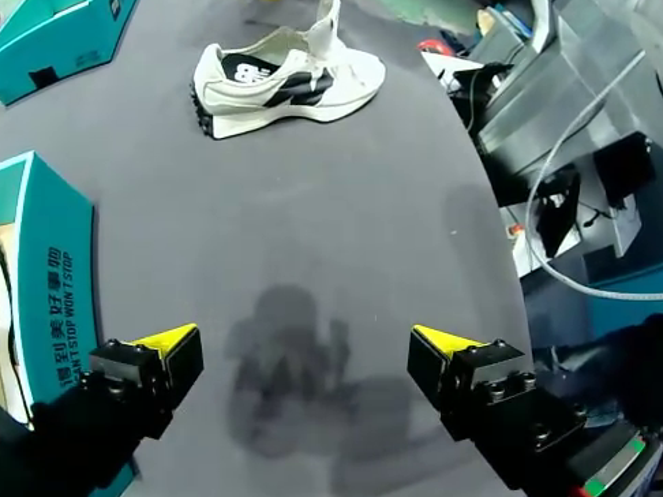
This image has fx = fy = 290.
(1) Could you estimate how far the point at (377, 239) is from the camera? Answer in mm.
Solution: The camera is separated from the point at (377, 239) by 367 mm.
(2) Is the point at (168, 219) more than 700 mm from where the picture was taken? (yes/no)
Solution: no
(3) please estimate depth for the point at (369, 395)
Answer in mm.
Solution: The point at (369, 395) is at a depth of 319 mm.
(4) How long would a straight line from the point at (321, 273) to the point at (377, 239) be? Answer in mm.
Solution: The vector from the point at (321, 273) to the point at (377, 239) has a length of 86 mm.
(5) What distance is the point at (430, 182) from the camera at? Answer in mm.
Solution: From the lens, the point at (430, 182) is about 411 mm away.
